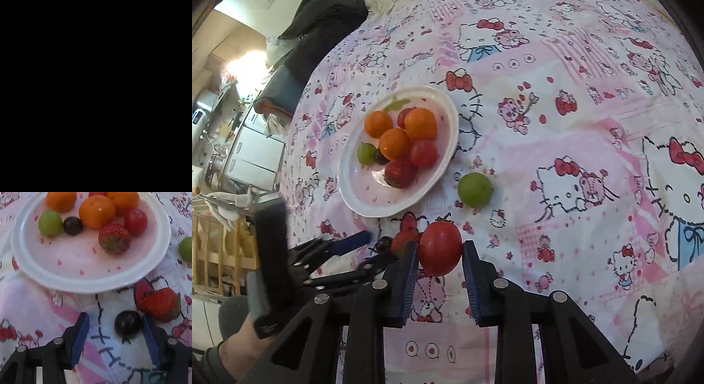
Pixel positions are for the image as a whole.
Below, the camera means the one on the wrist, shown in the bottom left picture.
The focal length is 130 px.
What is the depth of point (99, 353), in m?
0.10
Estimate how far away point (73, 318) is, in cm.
11.5
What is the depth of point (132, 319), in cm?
11.0
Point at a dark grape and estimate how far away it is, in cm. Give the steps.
Location: (128, 322)
Edge pixels: (116, 334), (138, 313)
Size in the image = sqrt((138 - 116)**2 + (334 - 313)**2) = 30 px
True size ~ 2.7 cm
Distance from the camera = focal length * true size / size in the image = 130 * 2.7 / 30 = 11.7 cm
